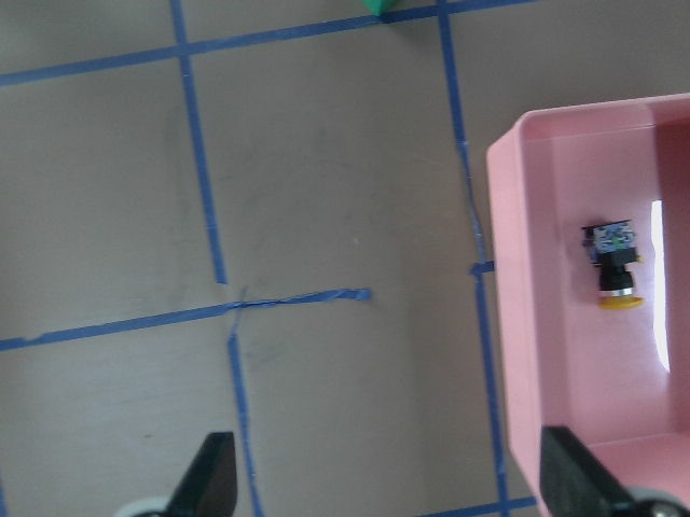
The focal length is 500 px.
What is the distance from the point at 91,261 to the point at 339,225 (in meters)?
0.23

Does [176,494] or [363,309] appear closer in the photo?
[176,494]

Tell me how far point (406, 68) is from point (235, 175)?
0.18 meters

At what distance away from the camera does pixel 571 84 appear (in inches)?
17.80

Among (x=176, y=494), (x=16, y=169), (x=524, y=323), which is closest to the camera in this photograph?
(x=176, y=494)

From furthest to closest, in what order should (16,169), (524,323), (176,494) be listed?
(16,169) → (524,323) → (176,494)

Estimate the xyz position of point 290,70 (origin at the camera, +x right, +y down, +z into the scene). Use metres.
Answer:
(-0.050, -0.169, 0.445)

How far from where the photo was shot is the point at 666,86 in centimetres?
45.5

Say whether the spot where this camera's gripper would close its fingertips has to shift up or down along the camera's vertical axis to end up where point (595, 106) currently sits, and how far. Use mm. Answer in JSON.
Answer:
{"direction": "up", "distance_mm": 169}

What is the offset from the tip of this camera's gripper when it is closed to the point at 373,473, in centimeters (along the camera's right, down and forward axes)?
(1.4, 14.7, 31.9)

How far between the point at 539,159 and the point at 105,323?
16.74 inches

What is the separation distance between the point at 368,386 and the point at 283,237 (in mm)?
161

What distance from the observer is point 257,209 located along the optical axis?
455mm

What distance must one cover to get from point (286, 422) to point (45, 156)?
0.33 metres

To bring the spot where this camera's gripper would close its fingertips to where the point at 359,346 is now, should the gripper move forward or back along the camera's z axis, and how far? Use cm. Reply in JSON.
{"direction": "forward", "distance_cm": 30.8}

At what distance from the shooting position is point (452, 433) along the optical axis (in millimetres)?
478

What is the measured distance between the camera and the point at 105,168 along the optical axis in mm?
447

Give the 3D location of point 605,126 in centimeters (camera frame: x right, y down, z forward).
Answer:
(22.4, -11.6, 43.2)

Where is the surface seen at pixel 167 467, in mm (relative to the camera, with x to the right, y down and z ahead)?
(-169, 197, 474)

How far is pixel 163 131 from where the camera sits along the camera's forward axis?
446mm

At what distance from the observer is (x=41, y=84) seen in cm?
43.9

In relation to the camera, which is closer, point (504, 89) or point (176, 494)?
point (176, 494)

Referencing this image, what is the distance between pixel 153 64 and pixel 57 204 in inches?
5.99

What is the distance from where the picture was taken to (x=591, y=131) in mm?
450

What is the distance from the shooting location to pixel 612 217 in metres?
0.46

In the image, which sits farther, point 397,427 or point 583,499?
point 397,427

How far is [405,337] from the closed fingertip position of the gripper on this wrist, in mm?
312
